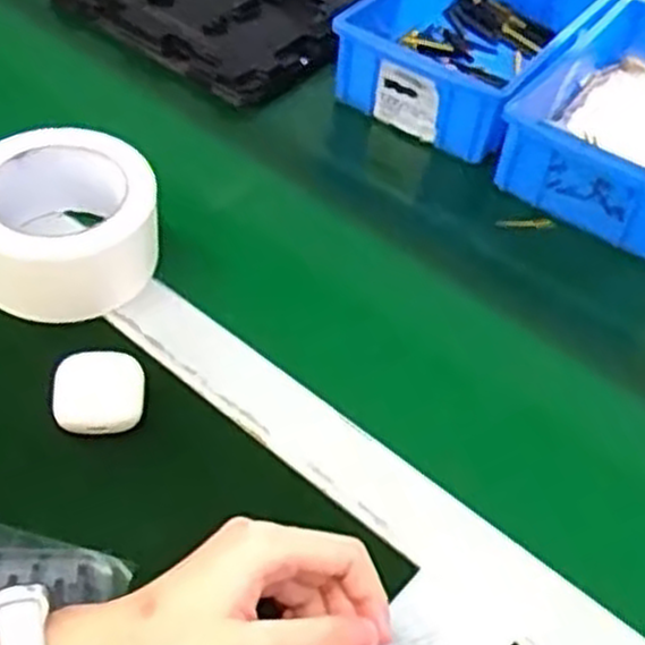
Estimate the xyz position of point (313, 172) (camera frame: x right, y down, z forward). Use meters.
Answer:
(-0.009, -0.123, 0.758)

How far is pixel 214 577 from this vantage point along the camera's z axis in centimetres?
35.7

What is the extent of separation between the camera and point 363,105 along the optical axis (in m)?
0.66

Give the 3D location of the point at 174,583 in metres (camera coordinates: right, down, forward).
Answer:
(-0.060, 0.106, 0.361)

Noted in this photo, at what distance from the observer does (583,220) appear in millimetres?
606

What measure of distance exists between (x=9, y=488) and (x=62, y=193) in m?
0.19

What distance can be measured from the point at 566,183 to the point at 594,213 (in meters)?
0.03

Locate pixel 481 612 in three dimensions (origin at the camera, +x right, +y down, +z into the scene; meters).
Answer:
(0.072, 0.133, 0.420)

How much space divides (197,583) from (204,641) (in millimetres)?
23

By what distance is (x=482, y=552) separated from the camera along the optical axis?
1.438ft

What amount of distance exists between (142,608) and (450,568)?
15.4 cm

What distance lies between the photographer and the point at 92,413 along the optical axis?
452mm

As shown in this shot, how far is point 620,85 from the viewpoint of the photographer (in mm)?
673

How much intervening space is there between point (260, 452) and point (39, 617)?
156mm

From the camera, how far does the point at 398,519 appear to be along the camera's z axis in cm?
44.8

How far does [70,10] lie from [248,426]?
424 mm

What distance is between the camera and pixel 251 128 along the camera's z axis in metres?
0.73

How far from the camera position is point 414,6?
70.8 cm
